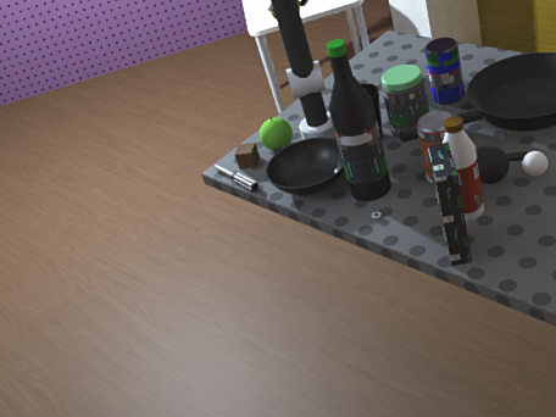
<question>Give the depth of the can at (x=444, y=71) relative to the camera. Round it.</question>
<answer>1.6 m</answer>
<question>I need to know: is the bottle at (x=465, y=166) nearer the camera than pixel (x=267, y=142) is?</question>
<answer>Yes</answer>
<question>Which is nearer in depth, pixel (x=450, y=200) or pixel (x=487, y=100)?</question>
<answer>Pixel (x=450, y=200)</answer>
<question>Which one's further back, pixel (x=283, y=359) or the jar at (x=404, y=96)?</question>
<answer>Pixel (x=283, y=359)</answer>
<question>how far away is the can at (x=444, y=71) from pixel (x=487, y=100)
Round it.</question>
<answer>0.1 m</answer>
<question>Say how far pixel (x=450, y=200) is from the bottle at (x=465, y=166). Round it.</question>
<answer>0.1 m</answer>
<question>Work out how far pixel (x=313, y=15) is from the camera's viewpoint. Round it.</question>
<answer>2.9 m</answer>
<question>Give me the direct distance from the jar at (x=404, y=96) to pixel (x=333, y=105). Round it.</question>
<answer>0.2 m</answer>
